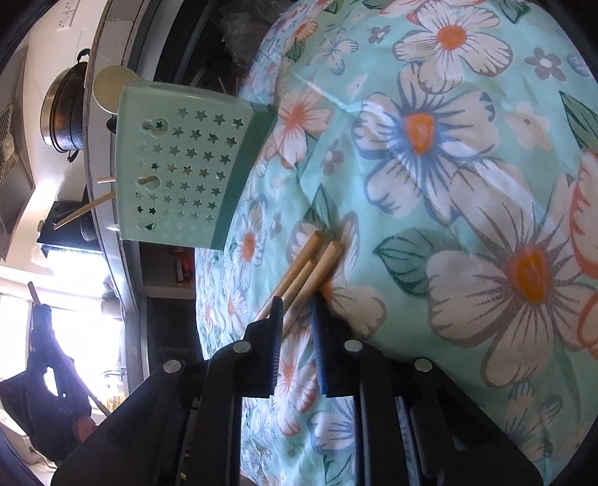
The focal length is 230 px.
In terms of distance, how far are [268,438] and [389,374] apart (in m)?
0.135

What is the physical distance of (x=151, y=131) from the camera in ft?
0.486

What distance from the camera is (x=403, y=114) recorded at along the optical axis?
7.5 centimetres

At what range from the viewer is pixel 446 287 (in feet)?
0.195

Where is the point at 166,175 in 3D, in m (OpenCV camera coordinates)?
(-0.123, -0.068, 0.184)

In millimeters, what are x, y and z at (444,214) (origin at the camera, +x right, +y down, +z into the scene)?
(47, -10, 62)

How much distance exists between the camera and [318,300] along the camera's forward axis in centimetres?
10.4

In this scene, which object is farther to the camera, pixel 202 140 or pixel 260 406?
pixel 202 140

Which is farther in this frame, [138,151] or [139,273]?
[139,273]

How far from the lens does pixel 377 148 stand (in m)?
0.086

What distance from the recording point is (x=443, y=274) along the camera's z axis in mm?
61

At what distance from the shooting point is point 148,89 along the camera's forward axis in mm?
122

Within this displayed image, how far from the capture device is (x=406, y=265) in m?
0.072

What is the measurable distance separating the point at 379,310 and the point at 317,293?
0.035 metres

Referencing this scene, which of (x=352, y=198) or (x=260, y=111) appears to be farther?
(x=260, y=111)

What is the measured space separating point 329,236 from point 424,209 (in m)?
0.048

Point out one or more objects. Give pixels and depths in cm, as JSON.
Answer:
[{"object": "tabletop", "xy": [467, 187], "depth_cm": 5.5}]

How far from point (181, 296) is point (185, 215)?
0.878 meters
